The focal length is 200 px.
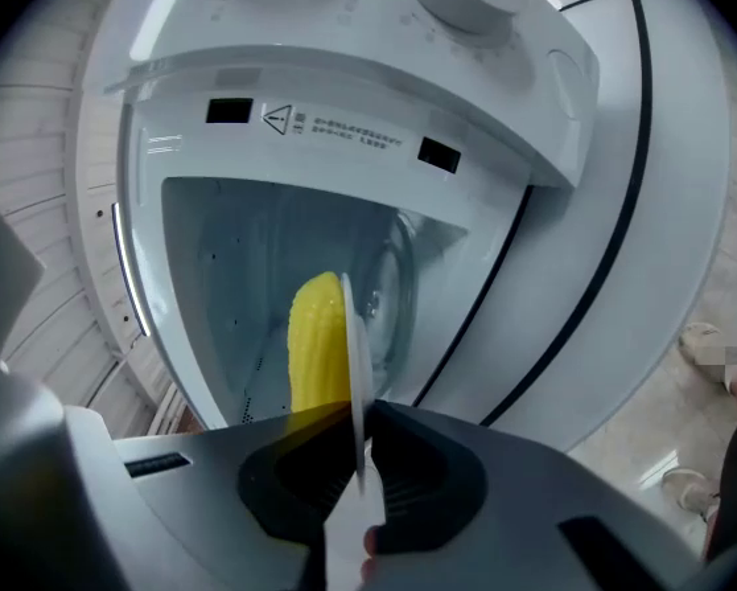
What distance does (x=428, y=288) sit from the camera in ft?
0.561

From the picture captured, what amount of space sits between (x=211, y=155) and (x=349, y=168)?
0.076 meters

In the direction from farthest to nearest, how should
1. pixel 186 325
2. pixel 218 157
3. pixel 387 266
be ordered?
pixel 387 266 → pixel 186 325 → pixel 218 157

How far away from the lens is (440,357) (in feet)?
0.574

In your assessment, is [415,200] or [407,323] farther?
[407,323]

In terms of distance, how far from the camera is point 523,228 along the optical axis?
0.114m

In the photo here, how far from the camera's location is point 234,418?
20.5 cm

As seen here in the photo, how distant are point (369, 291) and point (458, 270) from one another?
0.184 metres

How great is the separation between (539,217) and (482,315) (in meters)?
0.083

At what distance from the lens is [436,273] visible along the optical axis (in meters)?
0.160

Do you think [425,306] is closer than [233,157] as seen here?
No

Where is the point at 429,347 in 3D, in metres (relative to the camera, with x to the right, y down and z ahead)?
(0.057, 0.048, 0.178)

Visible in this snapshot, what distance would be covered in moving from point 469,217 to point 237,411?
0.330 metres

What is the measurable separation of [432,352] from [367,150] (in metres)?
0.166

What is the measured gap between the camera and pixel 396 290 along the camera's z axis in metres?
0.218

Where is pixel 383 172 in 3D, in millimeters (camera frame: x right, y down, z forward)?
(8, -64, 94)

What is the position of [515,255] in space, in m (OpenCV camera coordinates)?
(0.103, -0.029, 0.120)

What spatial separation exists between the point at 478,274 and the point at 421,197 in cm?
7.4

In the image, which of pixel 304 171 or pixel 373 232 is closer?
pixel 304 171

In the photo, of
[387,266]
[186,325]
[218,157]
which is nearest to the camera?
[218,157]

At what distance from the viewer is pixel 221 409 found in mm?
178

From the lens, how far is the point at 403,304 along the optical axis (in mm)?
204

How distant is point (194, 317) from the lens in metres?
0.148
